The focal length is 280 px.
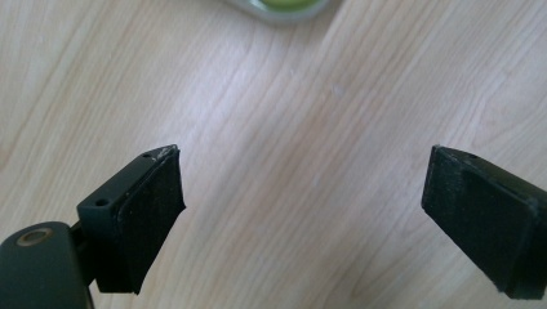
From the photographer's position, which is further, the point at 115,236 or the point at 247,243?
the point at 247,243

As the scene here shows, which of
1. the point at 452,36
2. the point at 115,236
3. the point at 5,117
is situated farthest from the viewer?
the point at 5,117

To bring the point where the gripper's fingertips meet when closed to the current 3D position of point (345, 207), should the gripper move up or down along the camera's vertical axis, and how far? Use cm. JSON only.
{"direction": "down", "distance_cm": 2.2}

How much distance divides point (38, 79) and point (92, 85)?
0.103ft

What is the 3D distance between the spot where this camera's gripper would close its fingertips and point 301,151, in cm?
4.0

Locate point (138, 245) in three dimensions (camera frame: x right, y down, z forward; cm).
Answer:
(-3.4, 2.3, 6.9)

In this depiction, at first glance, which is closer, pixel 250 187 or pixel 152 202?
pixel 152 202

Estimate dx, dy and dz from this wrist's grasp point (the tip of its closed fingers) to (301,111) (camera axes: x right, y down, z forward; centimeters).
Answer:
(0.5, -3.0, 3.4)

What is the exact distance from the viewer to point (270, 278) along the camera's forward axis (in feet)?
0.556

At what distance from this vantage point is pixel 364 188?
0.153 metres

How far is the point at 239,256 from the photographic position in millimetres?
168

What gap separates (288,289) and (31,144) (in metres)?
0.174

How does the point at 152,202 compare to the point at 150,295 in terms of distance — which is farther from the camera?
the point at 150,295

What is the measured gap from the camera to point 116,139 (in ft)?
0.518

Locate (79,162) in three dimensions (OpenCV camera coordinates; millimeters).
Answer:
(-114, 5, 162)

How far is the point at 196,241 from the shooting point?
0.552 ft

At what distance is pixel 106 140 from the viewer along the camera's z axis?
0.158 metres

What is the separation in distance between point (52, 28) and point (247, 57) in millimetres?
105

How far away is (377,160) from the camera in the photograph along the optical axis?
0.491ft

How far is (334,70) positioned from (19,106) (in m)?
0.176

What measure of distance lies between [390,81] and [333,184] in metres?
0.061

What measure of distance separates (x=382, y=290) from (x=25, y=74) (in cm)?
23.8

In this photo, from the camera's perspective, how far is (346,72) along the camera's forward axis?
14.2cm

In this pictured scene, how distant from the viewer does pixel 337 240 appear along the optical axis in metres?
0.161

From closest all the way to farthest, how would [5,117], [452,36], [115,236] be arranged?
[115,236], [452,36], [5,117]

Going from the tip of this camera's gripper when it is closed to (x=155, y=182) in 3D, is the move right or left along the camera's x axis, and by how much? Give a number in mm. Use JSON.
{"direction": "left", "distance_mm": 42}

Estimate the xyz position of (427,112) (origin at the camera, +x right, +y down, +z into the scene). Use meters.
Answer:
(0.079, -0.022, 0.143)
